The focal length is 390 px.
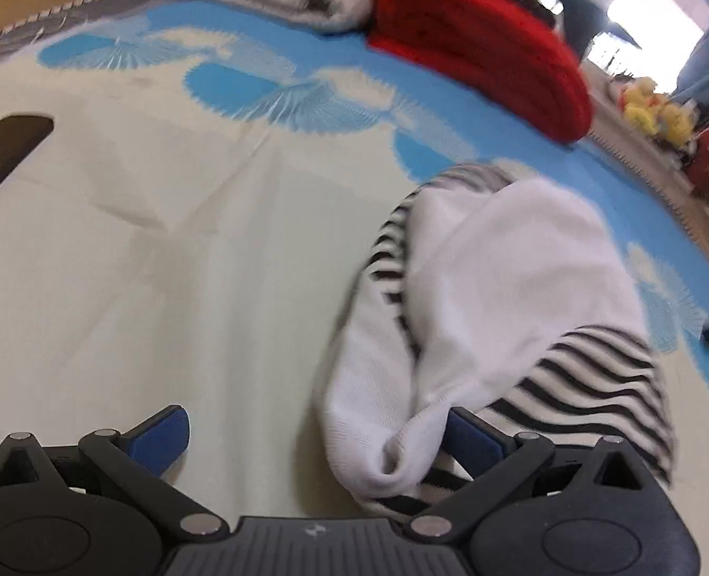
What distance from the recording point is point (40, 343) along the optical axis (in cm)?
17.9

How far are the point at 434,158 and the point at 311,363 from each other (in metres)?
0.37

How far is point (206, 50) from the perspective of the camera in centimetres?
51.7

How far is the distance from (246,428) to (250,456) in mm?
17

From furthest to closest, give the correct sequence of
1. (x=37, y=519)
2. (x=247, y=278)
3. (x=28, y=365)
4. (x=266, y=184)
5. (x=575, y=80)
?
(x=575, y=80) → (x=266, y=184) → (x=247, y=278) → (x=28, y=365) → (x=37, y=519)

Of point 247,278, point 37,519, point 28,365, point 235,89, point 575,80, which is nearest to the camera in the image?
point 37,519

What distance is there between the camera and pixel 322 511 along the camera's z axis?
0.19 meters

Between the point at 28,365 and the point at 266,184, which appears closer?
the point at 28,365

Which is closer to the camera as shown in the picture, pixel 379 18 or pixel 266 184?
pixel 266 184

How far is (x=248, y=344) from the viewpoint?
0.23 m

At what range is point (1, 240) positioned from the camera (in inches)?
8.13

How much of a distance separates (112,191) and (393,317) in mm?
248

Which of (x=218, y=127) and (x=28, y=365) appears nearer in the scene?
(x=28, y=365)

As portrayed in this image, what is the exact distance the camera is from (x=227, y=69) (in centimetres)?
48.3

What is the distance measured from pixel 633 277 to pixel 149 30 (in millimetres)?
948

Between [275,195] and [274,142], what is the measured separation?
0.304ft

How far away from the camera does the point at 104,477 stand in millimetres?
67

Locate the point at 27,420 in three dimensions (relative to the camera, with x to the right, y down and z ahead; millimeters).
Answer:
(-177, 70, 150)

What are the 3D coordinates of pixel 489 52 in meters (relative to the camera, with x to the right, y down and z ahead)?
(0.320, -0.544, 0.752)

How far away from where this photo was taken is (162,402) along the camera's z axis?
0.19 meters

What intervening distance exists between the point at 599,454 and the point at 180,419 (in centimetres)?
13.8

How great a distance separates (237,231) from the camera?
0.947 ft

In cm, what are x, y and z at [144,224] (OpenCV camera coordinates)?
(-15.6, -5.0, 26.3)
